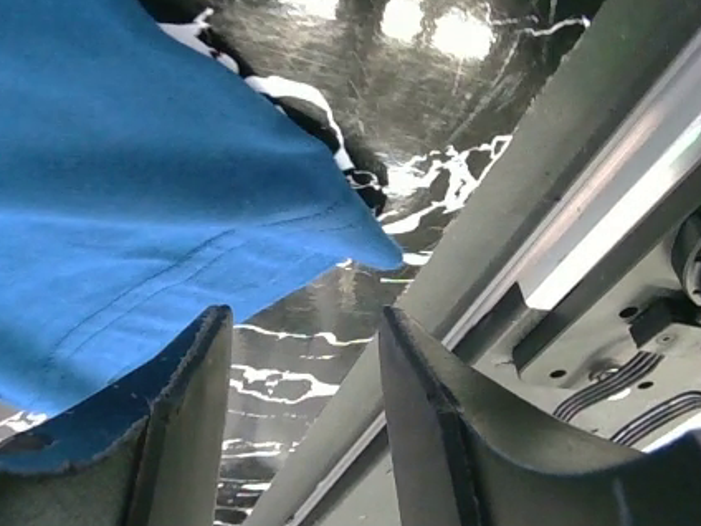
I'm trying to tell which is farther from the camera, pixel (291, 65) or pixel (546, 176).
Pixel (546, 176) is further away.
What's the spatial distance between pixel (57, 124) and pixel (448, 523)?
The distance is about 12.5 cm.
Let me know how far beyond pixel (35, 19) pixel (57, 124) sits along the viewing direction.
Close to 2.2 cm.
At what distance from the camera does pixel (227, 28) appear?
About 13.6 cm from the camera.
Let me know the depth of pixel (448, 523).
About 8.5 cm.
